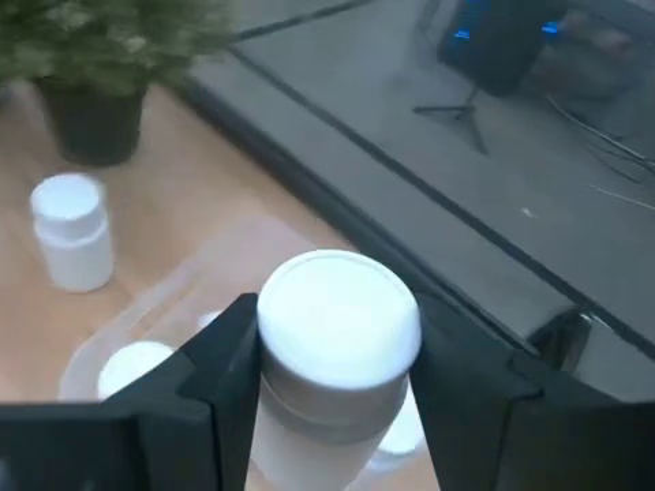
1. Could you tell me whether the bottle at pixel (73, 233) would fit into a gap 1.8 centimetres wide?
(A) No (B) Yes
A
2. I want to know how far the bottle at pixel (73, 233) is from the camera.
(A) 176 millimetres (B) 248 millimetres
B
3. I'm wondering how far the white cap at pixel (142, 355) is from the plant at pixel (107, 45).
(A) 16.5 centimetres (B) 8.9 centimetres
A
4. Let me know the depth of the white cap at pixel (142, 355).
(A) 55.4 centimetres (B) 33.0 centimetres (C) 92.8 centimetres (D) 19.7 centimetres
D
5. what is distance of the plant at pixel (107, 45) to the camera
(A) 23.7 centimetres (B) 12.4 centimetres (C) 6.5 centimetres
A
